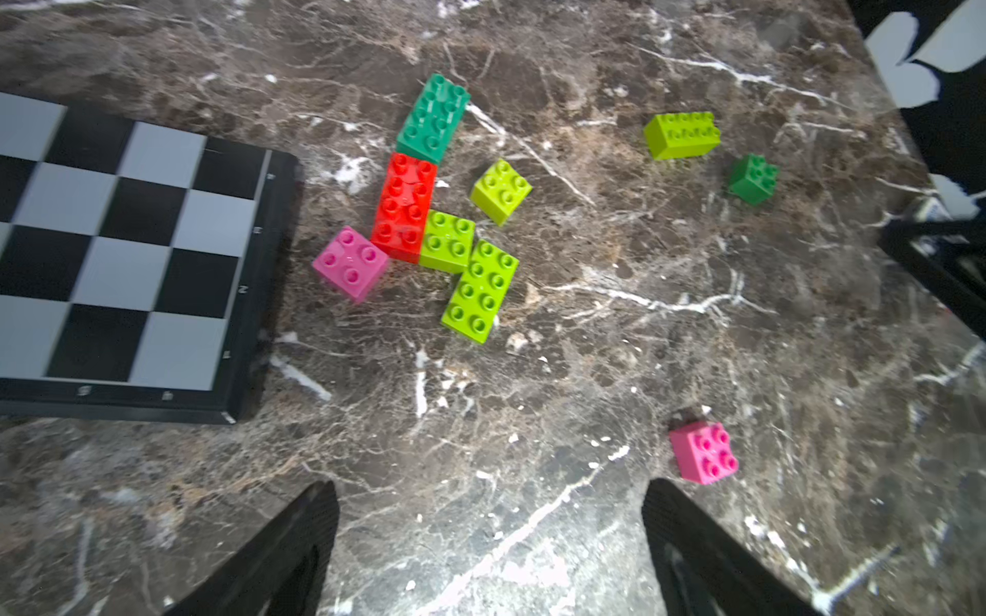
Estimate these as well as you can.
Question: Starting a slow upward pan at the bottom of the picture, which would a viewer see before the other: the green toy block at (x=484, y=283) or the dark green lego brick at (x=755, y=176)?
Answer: the green toy block

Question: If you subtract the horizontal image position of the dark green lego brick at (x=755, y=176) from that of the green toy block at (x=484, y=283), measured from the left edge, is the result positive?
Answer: no

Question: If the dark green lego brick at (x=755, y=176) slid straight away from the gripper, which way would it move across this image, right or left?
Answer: right

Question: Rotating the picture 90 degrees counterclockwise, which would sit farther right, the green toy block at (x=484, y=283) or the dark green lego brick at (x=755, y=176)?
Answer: the green toy block

